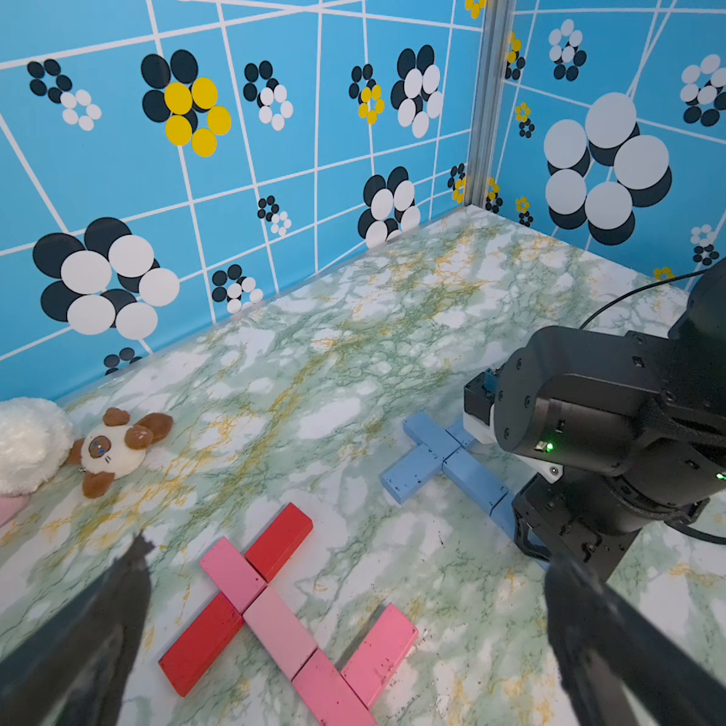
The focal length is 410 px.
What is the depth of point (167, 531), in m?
0.405
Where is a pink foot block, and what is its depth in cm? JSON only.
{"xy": [390, 639], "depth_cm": 31.8}
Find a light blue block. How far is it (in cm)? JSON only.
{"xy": [418, 464], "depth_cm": 42.4}
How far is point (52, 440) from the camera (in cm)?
40.0
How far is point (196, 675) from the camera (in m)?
0.312
